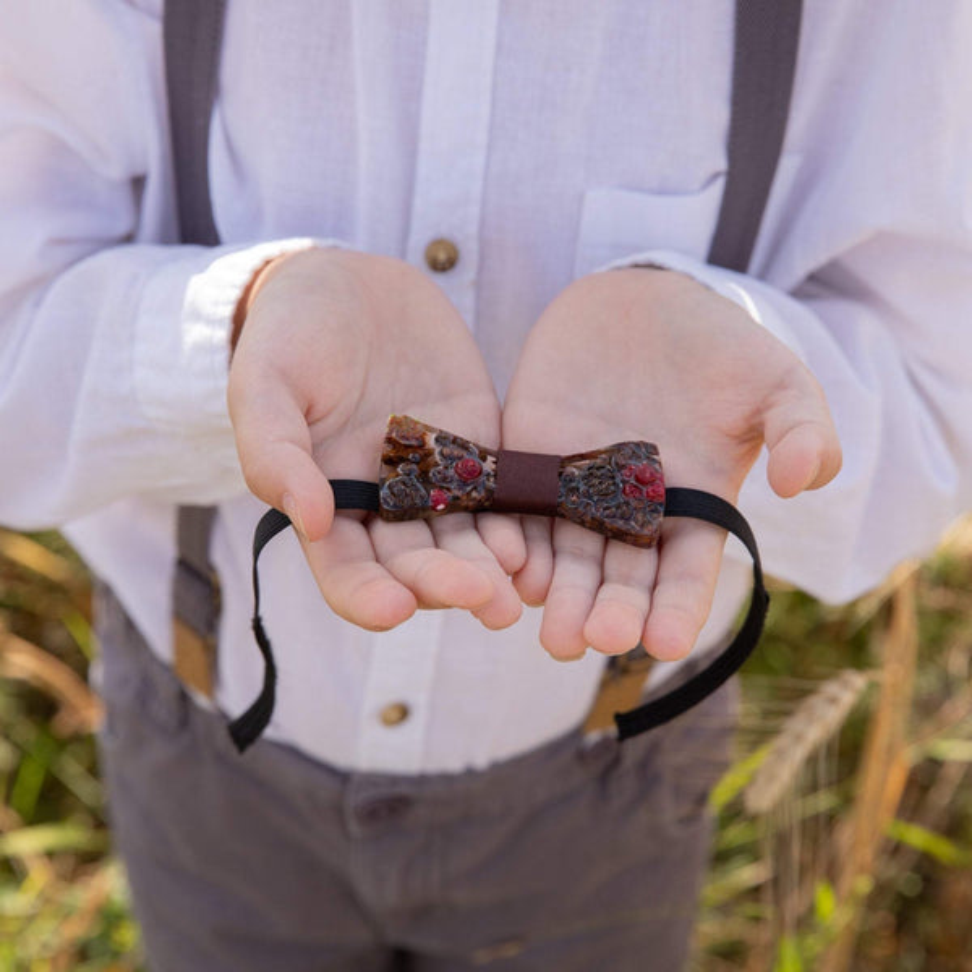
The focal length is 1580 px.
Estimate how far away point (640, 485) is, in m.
0.427
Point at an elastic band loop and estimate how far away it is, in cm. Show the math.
Pixel: (629, 718)
Edges: (255, 621), (765, 611)
Apparent size = sqrt((765 - 255)^2 + (621 - 611)^2) = 510 px
Actual size: about 13.9 cm
Depth = focal length * actual size / apparent size = 1580 * 13.9 / 510 = 43.1 cm
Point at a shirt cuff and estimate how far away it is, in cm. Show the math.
Pixel: (195, 336)
Edges: (159, 428), (229, 248)
Apparent size = sqrt((229 - 159)^2 + (428 - 248)^2) = 193 px
Actual size: about 5.7 cm
Depth = focal length * actual size / apparent size = 1580 * 5.7 / 193 = 46.7 cm
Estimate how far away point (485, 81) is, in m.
0.469
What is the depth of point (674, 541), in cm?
42.9
